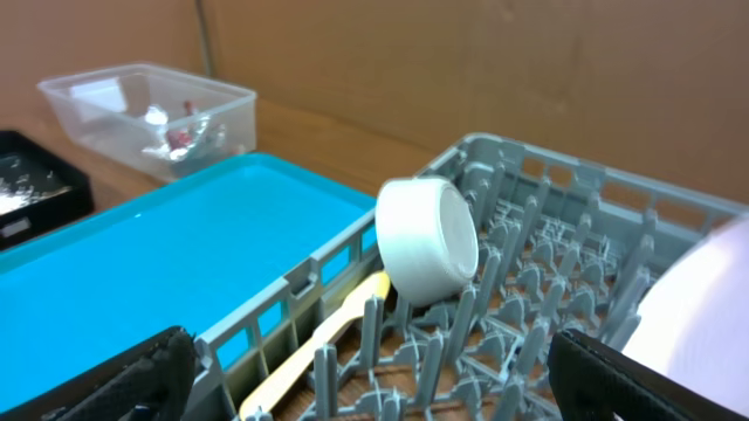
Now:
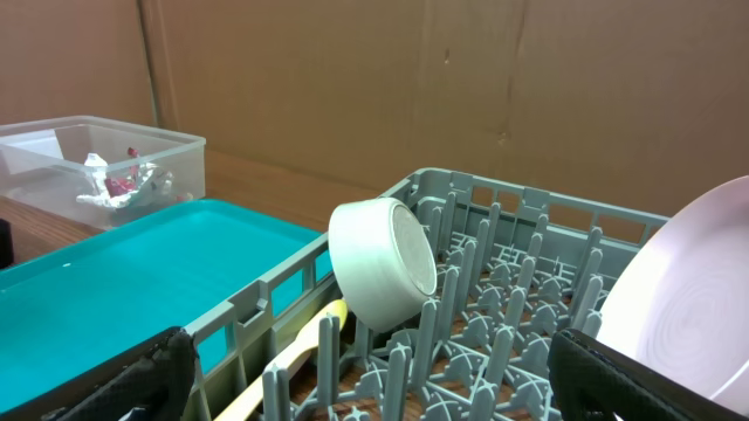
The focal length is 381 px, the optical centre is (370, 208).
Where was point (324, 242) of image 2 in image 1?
[371, 219]
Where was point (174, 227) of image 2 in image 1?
[229, 181]
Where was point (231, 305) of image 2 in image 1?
[286, 283]
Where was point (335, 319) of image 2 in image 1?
[379, 301]
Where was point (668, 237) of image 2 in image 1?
[732, 240]
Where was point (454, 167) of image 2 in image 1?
[506, 132]
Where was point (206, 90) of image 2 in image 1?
[255, 35]
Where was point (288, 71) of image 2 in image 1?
[338, 19]
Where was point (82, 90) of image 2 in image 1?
[138, 33]
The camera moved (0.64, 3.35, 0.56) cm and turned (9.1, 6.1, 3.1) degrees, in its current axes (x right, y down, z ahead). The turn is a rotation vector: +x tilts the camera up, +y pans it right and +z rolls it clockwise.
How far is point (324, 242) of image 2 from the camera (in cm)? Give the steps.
Match in image 1: (371, 219)
Lens distortion: small
Corrected for the turn = (371, 219) rotated by (-9.1, -6.1, -3.1) degrees = (332, 282)
Disparity in y = 282 - 242 = 40 px
Pixels from centre = 282 - 208 = 74 px
Depth = (focal length · move down - pixels from centre · move ahead) / disparity = (381 · 3.35 - 74 · 0.56) / 40 = (1276.35 - 41.44) / 40 = 1234.91 / 40 = 30.9 cm
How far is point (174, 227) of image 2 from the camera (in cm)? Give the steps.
Match in image 1: (229, 181)
Lens distortion: small
Corrected for the turn = (229, 181) rotated by (-9.1, -6.1, -3.1) degrees = (181, 251)
Disparity in y = 251 - 227 = 24 px
Pixels from centre = 251 - 208 = 43 px
Depth = (focal length · move down - pixels from centre · move ahead) / disparity = (381 · 3.35 - 43 · 0.56) / 24 = (1276.35 - 24.08) / 24 = 1252.27 / 24 = 52.2 cm
